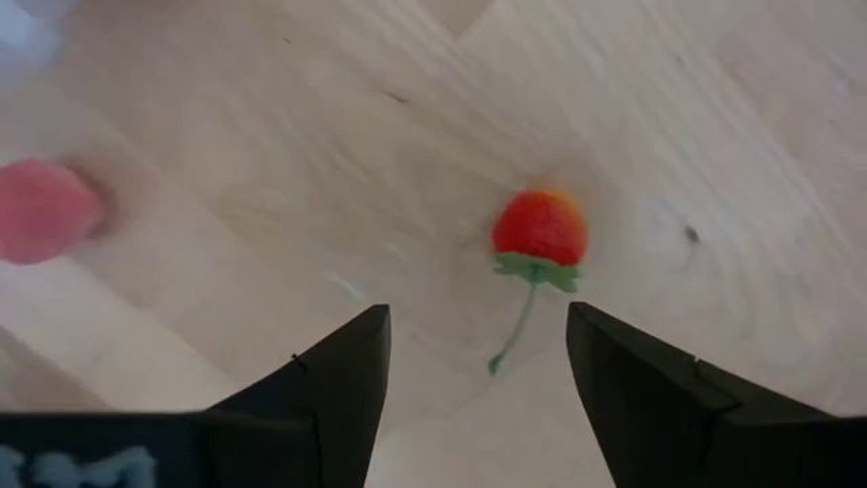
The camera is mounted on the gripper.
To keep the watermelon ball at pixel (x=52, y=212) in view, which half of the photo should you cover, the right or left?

right

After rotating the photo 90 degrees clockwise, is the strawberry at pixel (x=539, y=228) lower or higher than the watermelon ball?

lower

